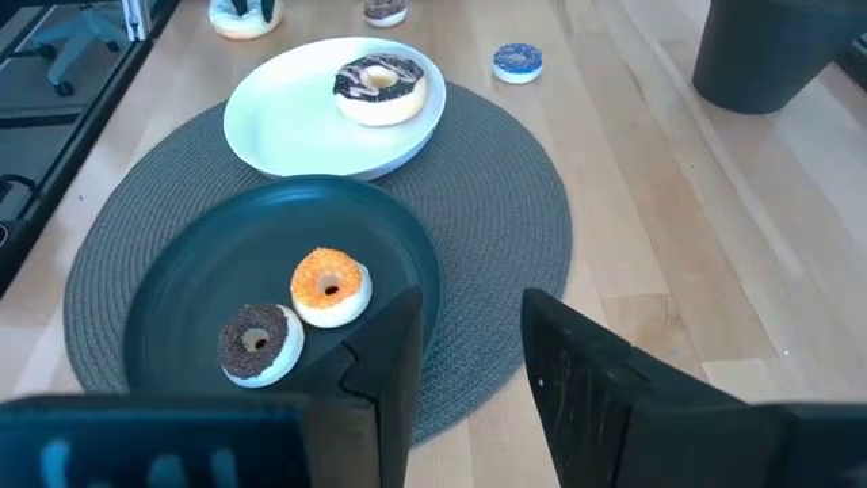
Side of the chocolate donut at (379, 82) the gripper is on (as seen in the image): right
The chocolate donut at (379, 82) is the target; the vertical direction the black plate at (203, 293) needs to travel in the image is up.
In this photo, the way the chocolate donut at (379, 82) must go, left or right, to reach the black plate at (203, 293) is left.
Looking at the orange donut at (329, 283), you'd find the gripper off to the right in this shot.
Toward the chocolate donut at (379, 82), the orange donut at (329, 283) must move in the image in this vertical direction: up.
